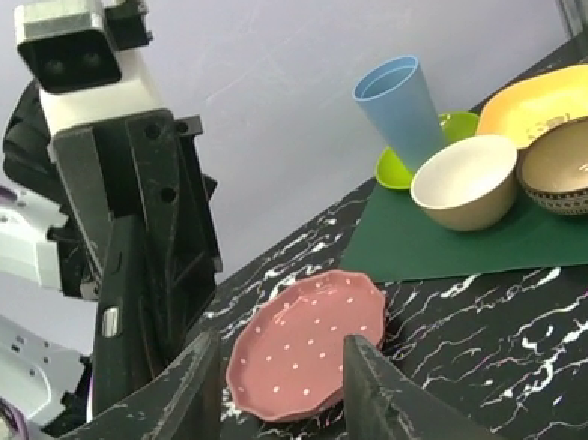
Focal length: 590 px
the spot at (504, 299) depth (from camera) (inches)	21.5
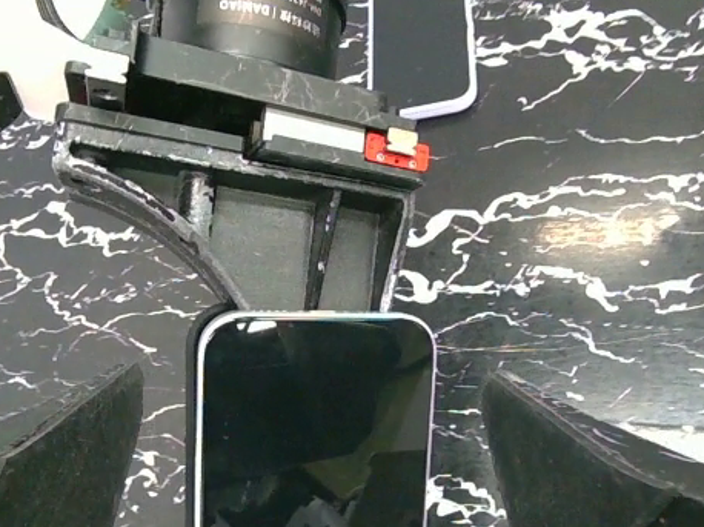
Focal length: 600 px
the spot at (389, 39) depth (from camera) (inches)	18.1
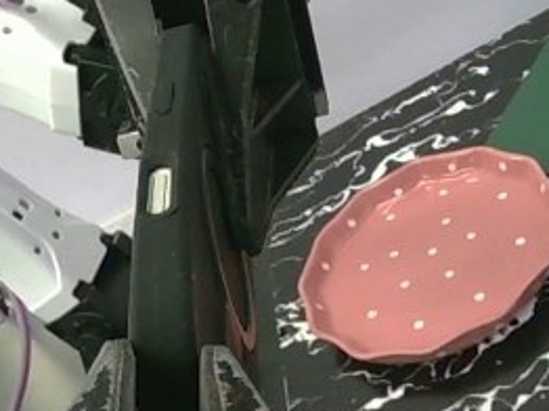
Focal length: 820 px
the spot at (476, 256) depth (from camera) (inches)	23.1
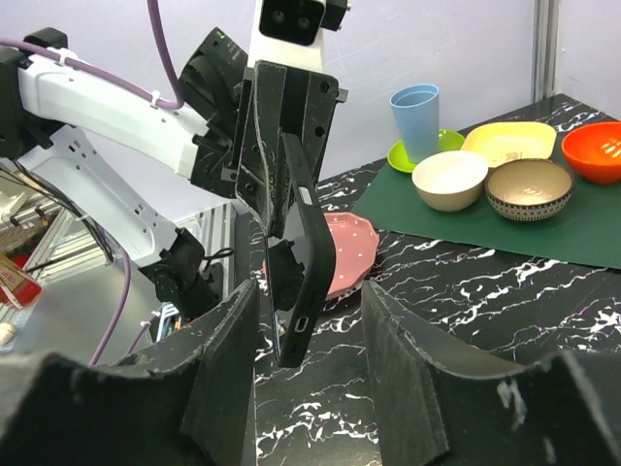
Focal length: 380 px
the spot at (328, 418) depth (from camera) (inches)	17.3
